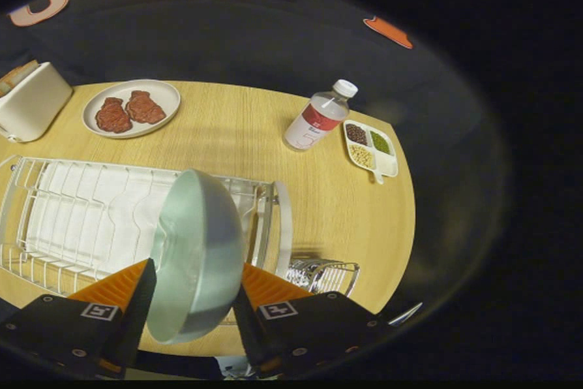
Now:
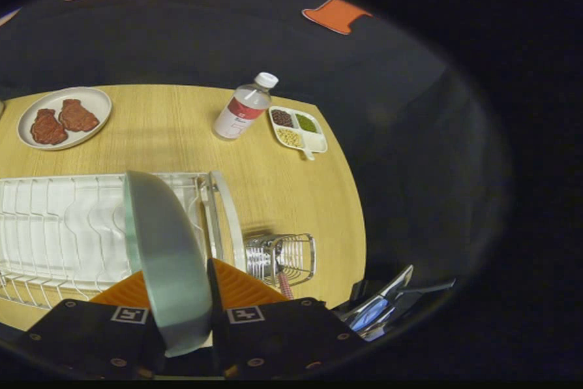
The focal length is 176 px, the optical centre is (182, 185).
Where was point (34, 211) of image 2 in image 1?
[80, 195]
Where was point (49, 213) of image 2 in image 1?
[94, 199]
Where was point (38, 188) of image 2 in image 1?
[90, 174]
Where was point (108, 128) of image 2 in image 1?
[174, 123]
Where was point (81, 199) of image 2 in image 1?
[131, 190]
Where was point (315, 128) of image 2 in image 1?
[388, 149]
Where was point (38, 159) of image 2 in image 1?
[99, 145]
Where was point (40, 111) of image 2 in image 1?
[107, 99]
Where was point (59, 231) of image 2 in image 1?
[99, 218]
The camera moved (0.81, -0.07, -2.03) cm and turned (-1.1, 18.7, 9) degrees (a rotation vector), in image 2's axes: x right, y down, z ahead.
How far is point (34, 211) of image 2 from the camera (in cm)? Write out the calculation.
Match in image 1: (80, 195)
Lens distortion: too large to triangulate
Depth by eye ≈ 23.0 cm
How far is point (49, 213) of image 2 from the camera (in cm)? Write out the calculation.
Match in image 1: (94, 199)
Lens distortion: too large to triangulate
Depth by eye ≈ 23.7 cm
